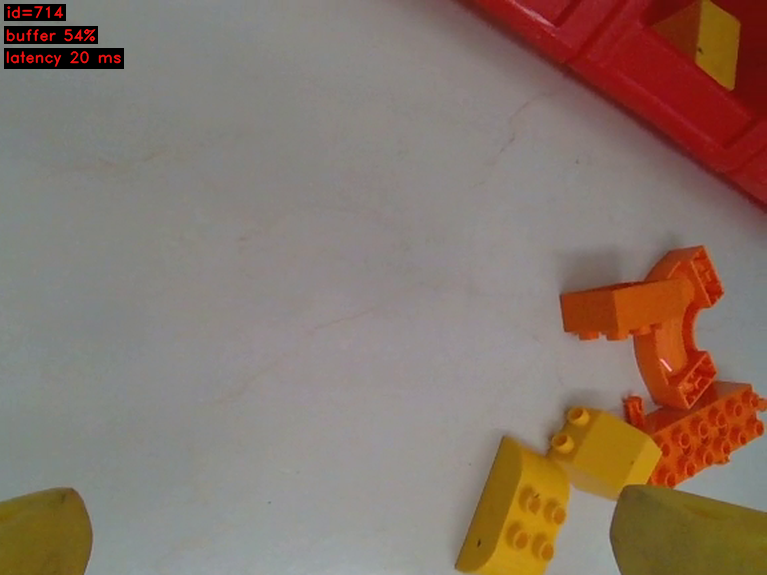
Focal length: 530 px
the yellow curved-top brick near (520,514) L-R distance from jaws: right: 2.9 inches
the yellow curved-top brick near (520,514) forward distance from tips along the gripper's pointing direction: 3.8 inches
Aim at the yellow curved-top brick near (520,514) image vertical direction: down
